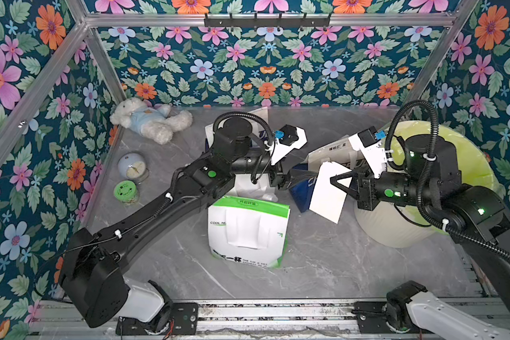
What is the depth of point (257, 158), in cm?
60.4
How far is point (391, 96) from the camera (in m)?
1.22
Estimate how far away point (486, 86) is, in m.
0.86
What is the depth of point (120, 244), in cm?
44.1
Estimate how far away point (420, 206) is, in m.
0.48
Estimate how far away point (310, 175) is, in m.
0.62
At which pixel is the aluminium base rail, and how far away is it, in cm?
(314, 320), 75.7 cm
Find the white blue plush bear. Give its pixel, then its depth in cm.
(152, 122), 106.8 cm
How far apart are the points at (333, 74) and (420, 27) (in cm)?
31.7
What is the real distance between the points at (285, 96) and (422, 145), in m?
0.78
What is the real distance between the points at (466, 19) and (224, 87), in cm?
84.5
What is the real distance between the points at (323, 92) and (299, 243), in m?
0.61
